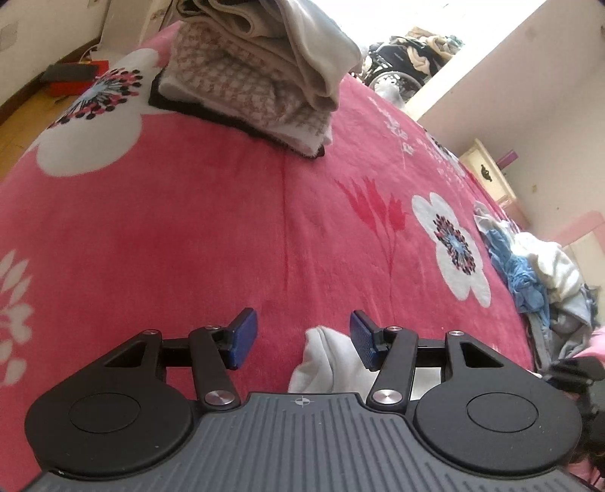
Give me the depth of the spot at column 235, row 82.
The spot at column 235, row 82 lies at roughly 21.9 centimetres from the camera.

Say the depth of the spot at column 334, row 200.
The z-distance from the camera to the spot at column 334, row 200 is 29.7 centimetres.

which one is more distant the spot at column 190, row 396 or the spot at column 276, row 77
Of the spot at column 190, row 396 and the spot at column 276, row 77, the one sitting further away is the spot at column 276, row 77.

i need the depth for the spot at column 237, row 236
From the viewpoint of this photo, the spot at column 237, row 236 is 20.3 centimetres away.

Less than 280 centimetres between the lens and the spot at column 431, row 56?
Yep

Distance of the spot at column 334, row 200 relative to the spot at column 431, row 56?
The estimated distance from the spot at column 334, row 200 to the spot at column 431, row 56 is 198.1 centimetres.

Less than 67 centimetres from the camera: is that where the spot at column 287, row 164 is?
Yep

